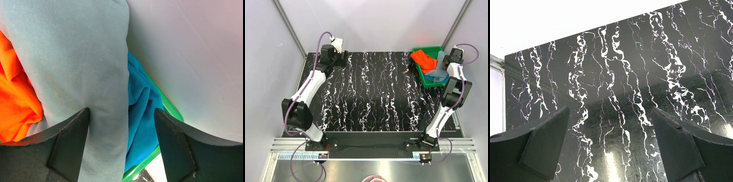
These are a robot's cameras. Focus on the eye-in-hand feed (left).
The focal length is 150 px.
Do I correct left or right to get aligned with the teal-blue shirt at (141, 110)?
right

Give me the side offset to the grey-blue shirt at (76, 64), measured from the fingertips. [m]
0.038 metres left

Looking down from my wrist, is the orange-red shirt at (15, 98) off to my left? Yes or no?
yes

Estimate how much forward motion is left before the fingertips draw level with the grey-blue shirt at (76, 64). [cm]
1.9 centimetres

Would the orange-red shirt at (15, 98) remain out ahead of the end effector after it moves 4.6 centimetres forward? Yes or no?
no

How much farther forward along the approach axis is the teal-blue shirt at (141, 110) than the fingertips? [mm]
12 millimetres

